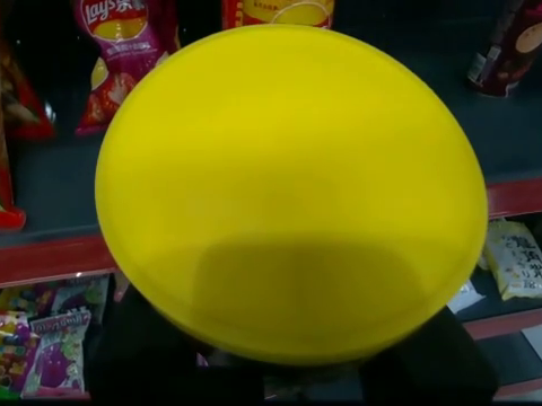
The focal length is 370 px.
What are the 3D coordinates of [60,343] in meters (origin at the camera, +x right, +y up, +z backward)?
(-0.381, -0.255, -0.626)

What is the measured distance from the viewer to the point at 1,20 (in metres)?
0.389

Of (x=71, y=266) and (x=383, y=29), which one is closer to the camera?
(x=71, y=266)

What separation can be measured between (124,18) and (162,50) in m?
0.050

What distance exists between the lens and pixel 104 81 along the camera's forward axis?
0.415 m

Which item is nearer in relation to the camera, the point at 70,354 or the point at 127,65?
the point at 127,65

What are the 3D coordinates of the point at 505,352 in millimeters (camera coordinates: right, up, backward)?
(693, -446, -1139)

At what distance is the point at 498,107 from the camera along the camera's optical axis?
0.509m

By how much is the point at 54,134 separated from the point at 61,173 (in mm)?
80

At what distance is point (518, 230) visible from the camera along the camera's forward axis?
898mm

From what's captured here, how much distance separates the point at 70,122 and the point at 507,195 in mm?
510

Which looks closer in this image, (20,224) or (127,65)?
(20,224)

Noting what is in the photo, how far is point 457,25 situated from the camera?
62.7 cm

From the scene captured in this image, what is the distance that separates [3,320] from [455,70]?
0.905 meters

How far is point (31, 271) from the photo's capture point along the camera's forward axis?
1.055 feet

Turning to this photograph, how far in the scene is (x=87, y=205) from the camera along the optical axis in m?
0.349

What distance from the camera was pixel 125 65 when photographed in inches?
15.89

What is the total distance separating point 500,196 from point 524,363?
100.0 cm

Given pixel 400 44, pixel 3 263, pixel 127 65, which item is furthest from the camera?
pixel 400 44

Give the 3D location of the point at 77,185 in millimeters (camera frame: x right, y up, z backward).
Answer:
(-204, 18, -370)

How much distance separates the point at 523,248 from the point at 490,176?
1.918ft

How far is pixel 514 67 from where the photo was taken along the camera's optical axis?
513mm

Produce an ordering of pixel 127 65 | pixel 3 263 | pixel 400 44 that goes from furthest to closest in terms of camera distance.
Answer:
pixel 400 44 → pixel 127 65 → pixel 3 263
